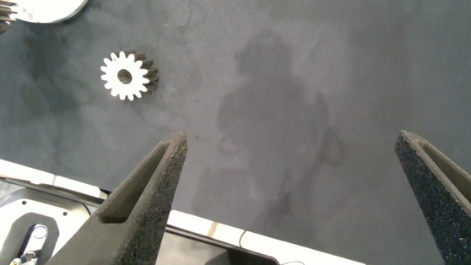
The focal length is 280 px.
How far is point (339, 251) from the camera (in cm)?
40.6
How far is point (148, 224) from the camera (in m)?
0.085
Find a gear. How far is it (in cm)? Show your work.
Location: (130, 77)
Endpoints: (129, 51), (129, 99)
Span in the image = 99 - 51 = 48 px
True span ~ 4.8 cm
Distance from the camera = focal length * true span / span in the image = 280 * 4.8 / 48 = 28.0 cm
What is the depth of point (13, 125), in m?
0.335
